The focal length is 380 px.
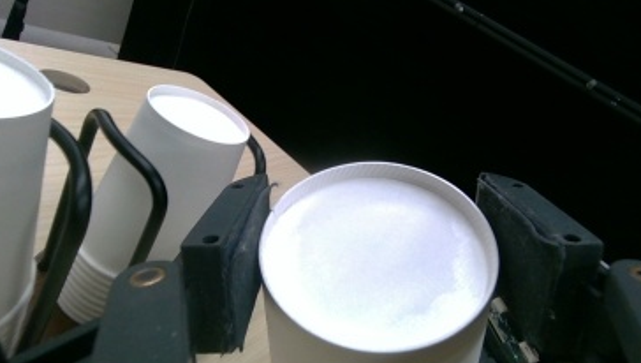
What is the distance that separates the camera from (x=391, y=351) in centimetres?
6.7

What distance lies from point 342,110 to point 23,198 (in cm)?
113.1

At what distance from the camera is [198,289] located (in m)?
0.072

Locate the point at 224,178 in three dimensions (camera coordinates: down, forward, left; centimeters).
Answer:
(-0.1, 20.5, 5.1)

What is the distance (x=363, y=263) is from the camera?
0.084 meters

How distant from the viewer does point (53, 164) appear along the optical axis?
0.326m

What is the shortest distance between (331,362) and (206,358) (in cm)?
21.5

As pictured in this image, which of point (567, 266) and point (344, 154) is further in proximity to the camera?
point (344, 154)

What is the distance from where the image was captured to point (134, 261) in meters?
0.181

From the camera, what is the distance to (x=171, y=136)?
17.8cm

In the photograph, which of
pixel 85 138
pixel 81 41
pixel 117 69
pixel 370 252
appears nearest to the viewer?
pixel 370 252

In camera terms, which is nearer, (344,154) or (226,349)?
(226,349)

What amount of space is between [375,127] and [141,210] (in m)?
1.037

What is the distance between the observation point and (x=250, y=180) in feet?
0.322

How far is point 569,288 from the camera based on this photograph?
0.225 ft

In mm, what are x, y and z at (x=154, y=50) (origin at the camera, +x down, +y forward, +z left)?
(-490, 1443, 619)

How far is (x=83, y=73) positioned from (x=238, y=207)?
1.647 ft

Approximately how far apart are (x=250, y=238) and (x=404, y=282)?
34 millimetres

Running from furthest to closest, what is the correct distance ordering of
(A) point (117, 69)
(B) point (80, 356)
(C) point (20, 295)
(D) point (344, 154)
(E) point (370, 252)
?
(D) point (344, 154)
(A) point (117, 69)
(C) point (20, 295)
(E) point (370, 252)
(B) point (80, 356)

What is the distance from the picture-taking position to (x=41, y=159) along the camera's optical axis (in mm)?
135

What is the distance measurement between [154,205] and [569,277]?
15.5 cm

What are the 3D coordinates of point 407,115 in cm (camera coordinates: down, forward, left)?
(-19.8, 113.3, -26.2)

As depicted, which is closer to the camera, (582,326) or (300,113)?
(582,326)
